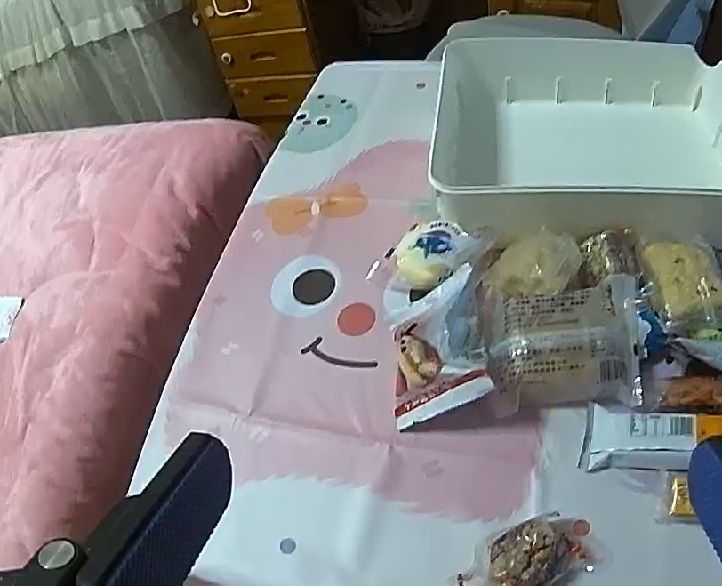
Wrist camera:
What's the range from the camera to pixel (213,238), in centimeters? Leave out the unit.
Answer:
86.1
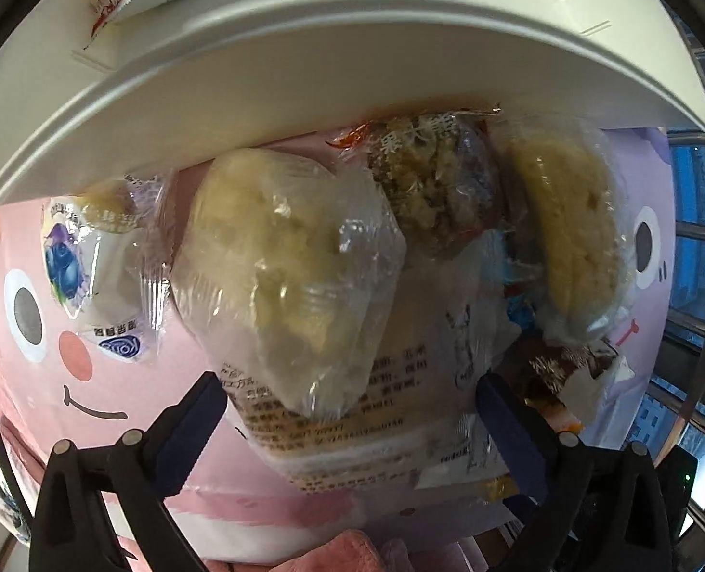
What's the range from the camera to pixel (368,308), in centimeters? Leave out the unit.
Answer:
8.5
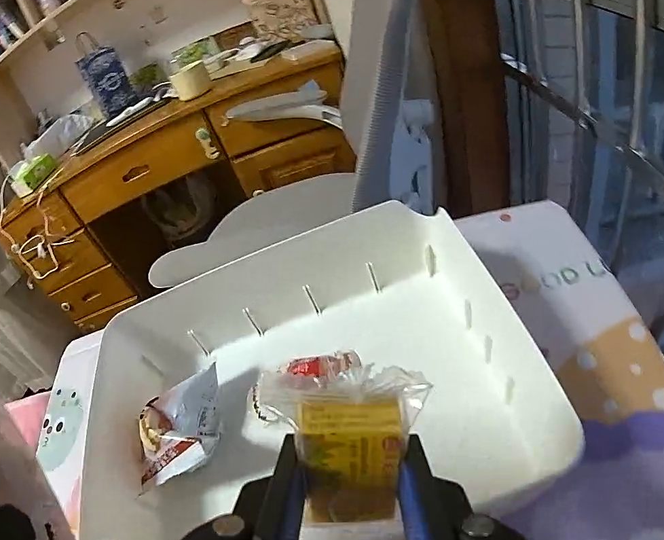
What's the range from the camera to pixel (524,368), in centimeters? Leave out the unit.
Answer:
22.4
